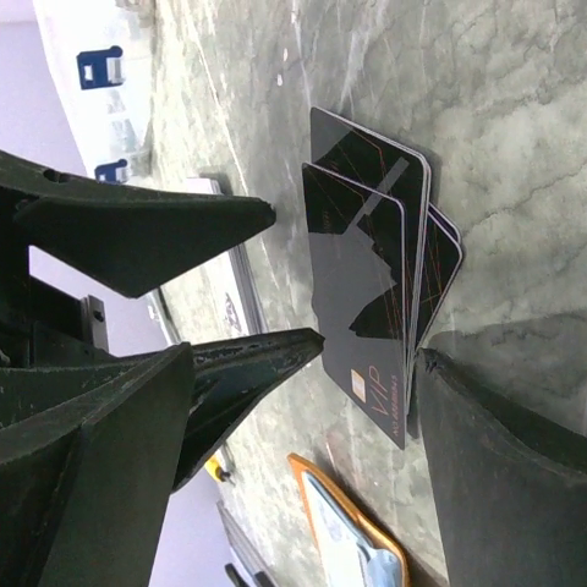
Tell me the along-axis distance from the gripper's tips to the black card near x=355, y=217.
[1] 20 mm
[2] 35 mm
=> 2
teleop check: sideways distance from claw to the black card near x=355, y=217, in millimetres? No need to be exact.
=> 15 mm to the right.
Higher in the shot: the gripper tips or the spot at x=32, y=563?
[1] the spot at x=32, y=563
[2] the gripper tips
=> 2
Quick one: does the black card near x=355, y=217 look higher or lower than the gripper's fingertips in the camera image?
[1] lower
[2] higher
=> 2
